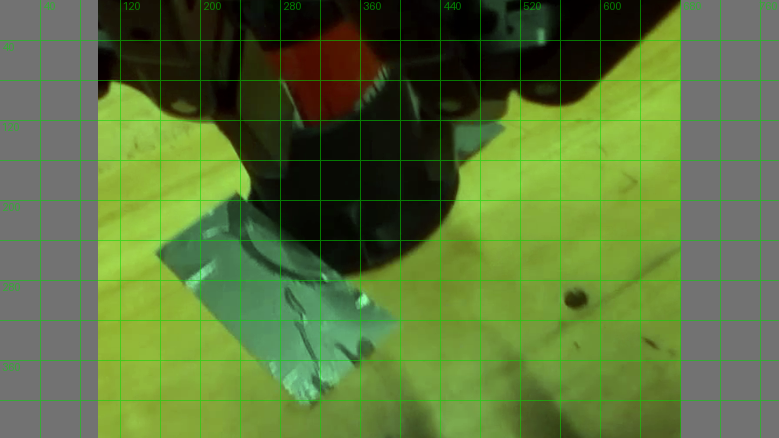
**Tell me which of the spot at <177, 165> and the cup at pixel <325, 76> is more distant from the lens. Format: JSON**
{"value": "spot at <177, 165>"}

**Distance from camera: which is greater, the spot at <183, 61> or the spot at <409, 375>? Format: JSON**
{"value": "spot at <409, 375>"}

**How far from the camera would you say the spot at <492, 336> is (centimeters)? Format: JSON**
{"value_cm": 24.4}

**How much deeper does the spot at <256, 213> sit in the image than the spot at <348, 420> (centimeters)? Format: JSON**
{"value_cm": 8.1}

